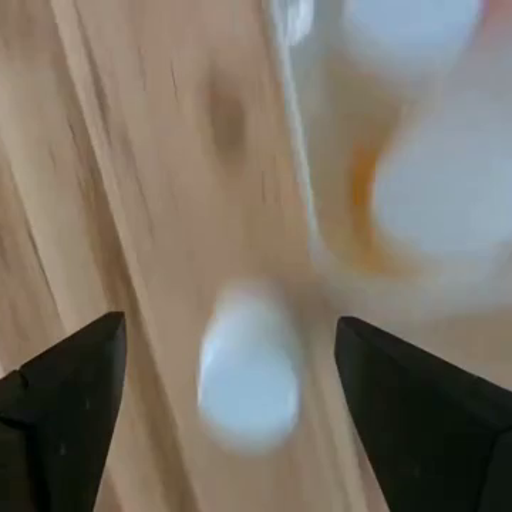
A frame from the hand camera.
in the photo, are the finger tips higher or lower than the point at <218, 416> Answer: higher
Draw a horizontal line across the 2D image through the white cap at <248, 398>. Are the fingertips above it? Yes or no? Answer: yes
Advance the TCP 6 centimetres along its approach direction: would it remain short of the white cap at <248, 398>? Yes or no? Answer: no
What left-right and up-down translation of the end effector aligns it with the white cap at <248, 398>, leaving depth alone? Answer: 0.7 centimetres right and 4.4 centimetres down
